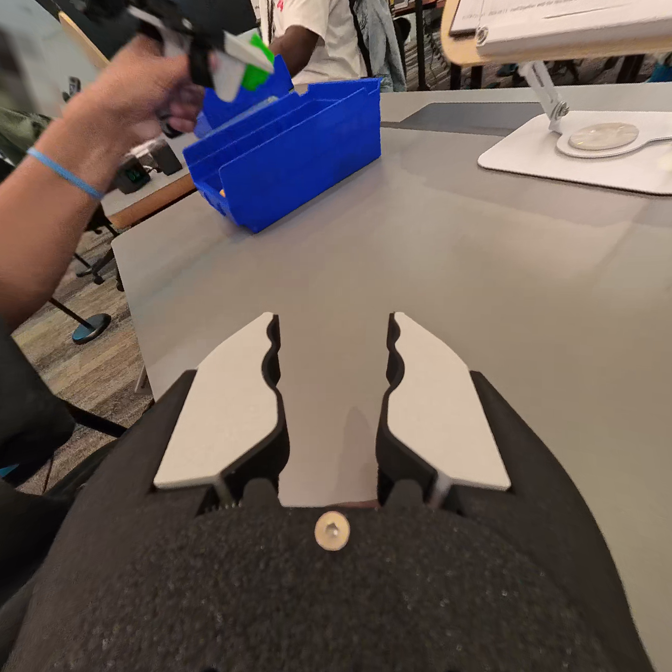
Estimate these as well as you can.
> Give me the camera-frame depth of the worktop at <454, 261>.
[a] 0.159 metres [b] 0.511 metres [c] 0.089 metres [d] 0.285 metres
d
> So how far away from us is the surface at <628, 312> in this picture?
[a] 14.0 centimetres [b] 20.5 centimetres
b
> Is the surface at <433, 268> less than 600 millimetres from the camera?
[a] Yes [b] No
a
